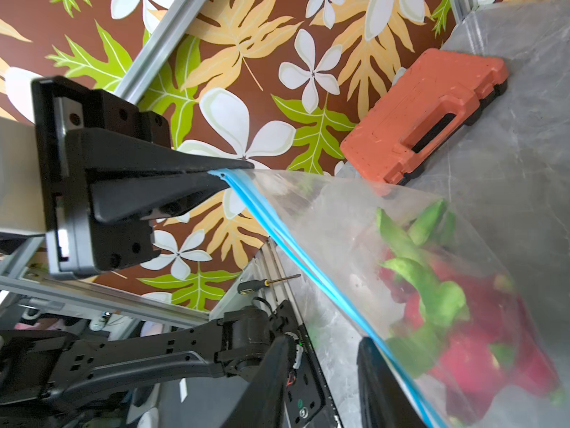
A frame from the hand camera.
Q1. Are the gripper and the blue zip strip aligned to within 44 mm?
A1. No

Q2. What forward distance along the tool axis separates the fingertips from the blue zip strip? No need to be exact.
A2. 62 mm

